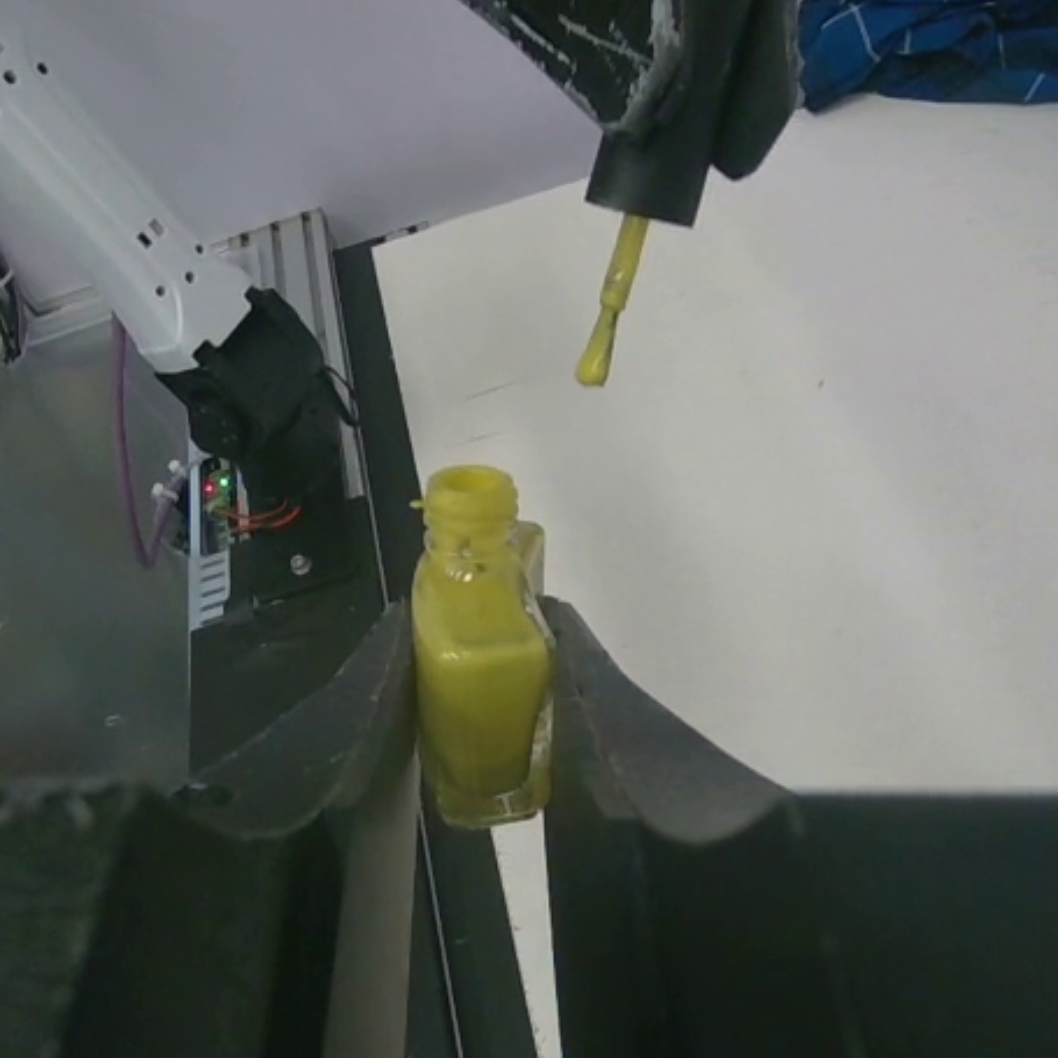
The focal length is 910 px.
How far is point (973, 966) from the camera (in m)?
0.031
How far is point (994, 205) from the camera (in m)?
0.644
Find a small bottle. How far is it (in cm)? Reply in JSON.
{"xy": [484, 647], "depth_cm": 11.1}
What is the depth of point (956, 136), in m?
0.696
